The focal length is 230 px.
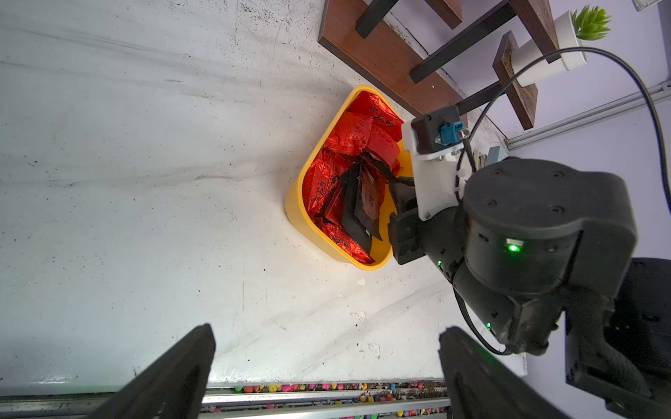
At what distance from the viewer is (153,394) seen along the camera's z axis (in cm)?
6.4

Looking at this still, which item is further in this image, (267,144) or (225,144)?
(267,144)

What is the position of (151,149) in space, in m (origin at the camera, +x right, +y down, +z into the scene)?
(-0.184, -0.056, 0.244)

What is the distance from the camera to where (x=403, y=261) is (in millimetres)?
262

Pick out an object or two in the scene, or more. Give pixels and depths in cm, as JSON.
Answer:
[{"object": "black tea bag", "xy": [351, 207], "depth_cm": 29.7}]

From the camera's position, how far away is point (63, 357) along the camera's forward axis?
7.36 inches

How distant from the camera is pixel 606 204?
4.57 inches

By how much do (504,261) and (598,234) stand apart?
40 mm

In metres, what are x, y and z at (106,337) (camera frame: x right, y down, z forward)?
(-0.192, 0.105, 0.202)

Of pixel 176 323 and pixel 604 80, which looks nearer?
pixel 176 323

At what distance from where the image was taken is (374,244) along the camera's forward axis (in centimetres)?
34.0

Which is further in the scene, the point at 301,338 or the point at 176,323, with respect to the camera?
the point at 301,338

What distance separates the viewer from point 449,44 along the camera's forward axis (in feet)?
1.467

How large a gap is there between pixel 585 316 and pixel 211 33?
0.433 meters

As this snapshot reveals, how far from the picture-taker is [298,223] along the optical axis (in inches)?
11.17

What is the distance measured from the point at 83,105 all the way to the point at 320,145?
22.9 cm

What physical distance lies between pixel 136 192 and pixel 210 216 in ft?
0.227

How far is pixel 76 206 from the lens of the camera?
0.205 metres
